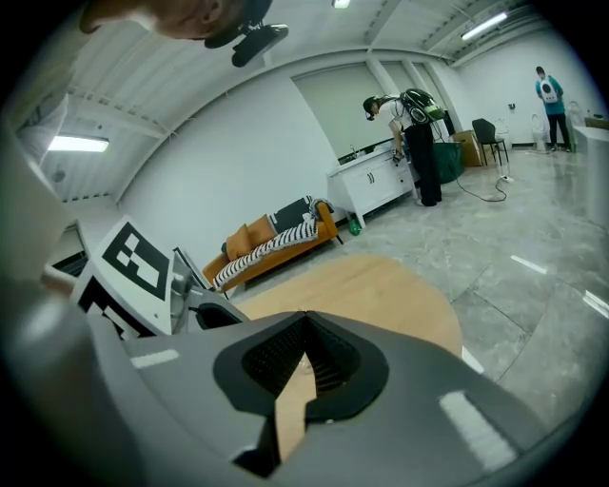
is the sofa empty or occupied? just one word empty
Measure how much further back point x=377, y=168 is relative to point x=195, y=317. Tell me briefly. The extra depth of point x=377, y=168 over point x=195, y=317 is 1.36 meters.
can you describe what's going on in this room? it's a bright room with white walls and a shiny grey tiled floor, seen past a grey device with a rounded wooden surface just beyond it. there's a sofa with a striped throw by the wall, and a person wearing a backpack is bent over a white cabinet. another person in a blue top stands further back on the right.
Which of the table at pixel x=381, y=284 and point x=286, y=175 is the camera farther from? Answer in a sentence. Ranking the table at pixel x=381, y=284 and point x=286, y=175 by depth, the farther comes out as point x=286, y=175.
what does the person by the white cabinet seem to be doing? they're leaning over the cabinet and seem to be working with something in their hands, though it's not clear what.
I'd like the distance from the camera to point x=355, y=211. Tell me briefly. The depth at point x=355, y=211 is 1.64 meters.
